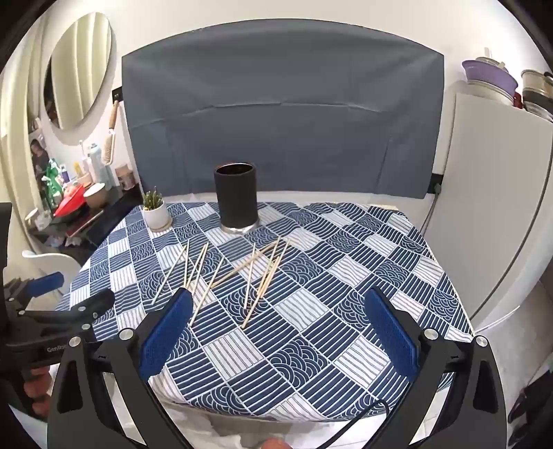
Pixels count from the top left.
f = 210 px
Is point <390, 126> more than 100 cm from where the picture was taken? No.
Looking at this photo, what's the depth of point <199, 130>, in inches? 24.5 in.
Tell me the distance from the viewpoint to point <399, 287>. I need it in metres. 0.390 m.
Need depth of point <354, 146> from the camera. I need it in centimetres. 63.6 cm.
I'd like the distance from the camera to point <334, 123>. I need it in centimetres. 59.7 cm.
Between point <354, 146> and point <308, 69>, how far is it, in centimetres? 29.3 cm.
